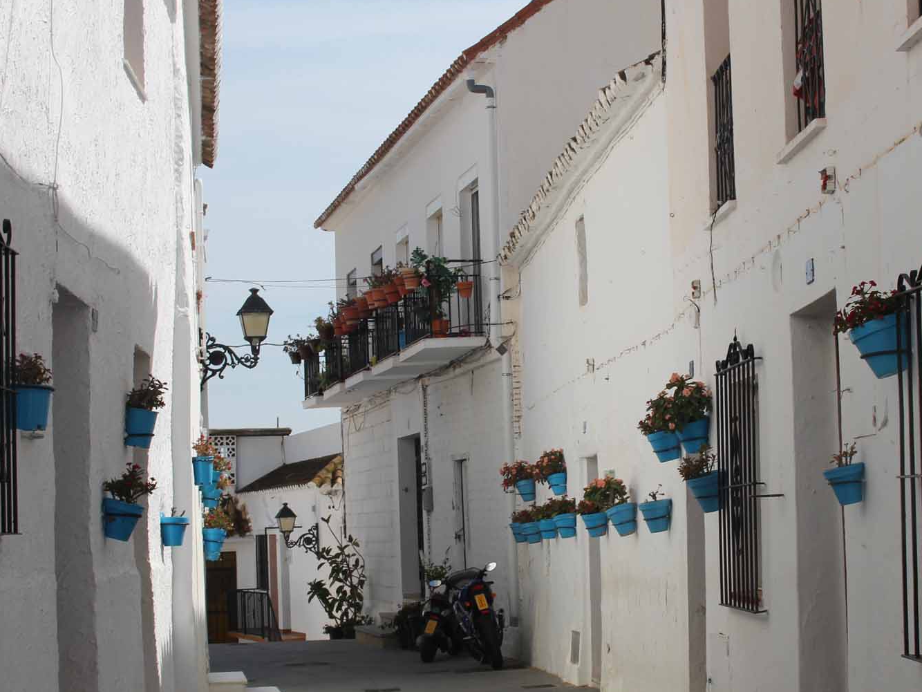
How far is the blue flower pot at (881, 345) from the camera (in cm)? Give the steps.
Edge pixels: (849, 340), (907, 320)
True span ≈ 25.6 cm
Span in the image = √((907 − 849)² + (340 − 320)²) = 61 px
Focal length ≈ 1660 px
Distance = focal length × true span / span in the image = 1660 × 25.6 / 61 = 696.7 cm
